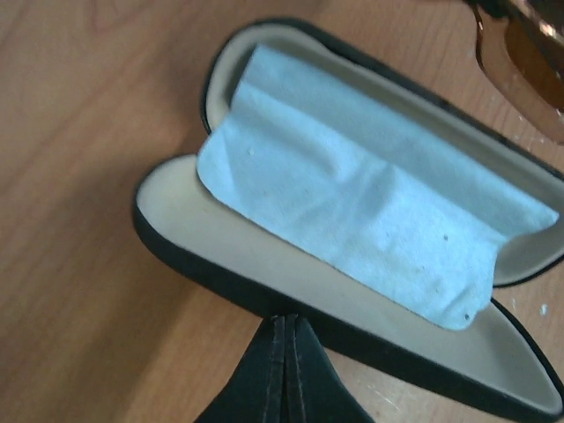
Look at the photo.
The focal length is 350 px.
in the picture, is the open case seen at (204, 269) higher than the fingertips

Yes

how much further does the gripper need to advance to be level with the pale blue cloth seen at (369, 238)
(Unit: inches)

2.1in

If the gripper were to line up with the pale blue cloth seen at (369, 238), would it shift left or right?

Right

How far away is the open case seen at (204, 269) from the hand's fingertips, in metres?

0.029m

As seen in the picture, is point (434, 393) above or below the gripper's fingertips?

Below

